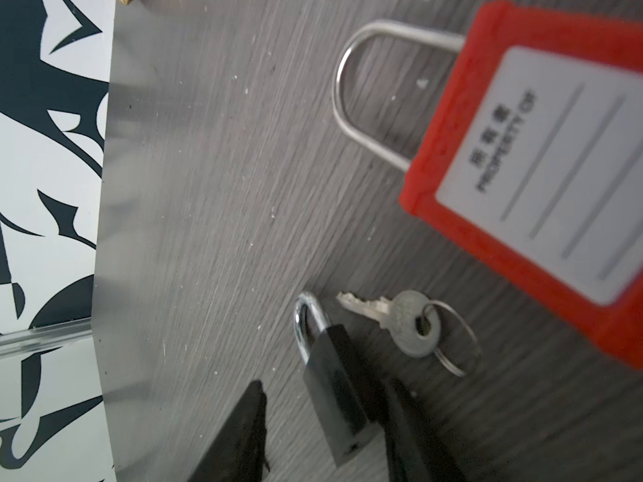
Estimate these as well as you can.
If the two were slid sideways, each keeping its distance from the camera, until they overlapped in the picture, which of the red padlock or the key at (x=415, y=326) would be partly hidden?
The key.
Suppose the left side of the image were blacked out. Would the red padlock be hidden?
No.
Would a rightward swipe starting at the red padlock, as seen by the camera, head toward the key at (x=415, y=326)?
No.
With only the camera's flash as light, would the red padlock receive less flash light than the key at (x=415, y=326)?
No.
